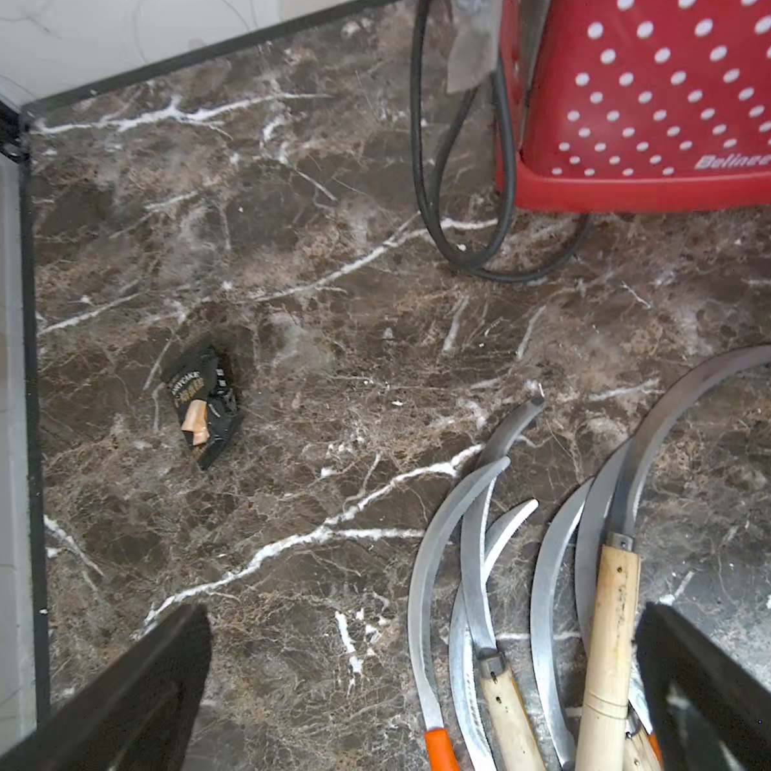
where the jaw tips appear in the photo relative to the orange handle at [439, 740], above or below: Above.
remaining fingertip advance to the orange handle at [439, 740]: 87 mm.
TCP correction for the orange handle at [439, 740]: Right by 10 mm; down by 225 mm.
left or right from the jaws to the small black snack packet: Left.
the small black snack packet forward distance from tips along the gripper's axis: 221 mm.
